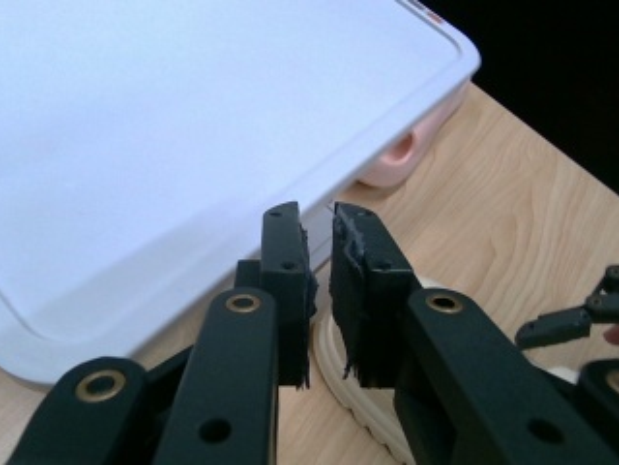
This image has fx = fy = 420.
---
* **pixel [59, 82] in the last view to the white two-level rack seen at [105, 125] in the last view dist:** 23 mm
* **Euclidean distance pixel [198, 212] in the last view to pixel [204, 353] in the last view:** 71 mm
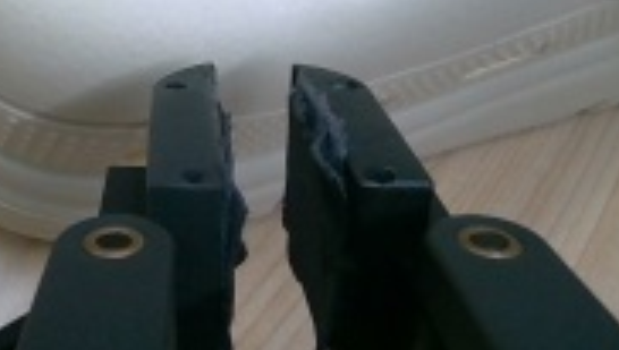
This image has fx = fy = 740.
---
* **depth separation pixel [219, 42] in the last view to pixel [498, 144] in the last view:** 94 mm
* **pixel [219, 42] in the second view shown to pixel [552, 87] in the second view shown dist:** 101 mm
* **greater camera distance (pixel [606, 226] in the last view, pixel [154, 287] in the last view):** pixel [606, 226] in the last view
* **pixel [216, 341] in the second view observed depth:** 82 mm
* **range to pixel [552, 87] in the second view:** 180 mm
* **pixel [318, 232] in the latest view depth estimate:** 87 mm
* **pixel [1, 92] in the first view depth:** 123 mm
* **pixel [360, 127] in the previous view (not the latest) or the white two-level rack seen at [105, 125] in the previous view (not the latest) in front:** the white two-level rack seen at [105, 125] in the previous view (not the latest)
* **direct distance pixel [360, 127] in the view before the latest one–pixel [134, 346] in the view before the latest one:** 114 mm
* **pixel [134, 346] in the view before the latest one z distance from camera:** 98 mm
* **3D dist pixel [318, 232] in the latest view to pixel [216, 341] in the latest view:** 17 mm
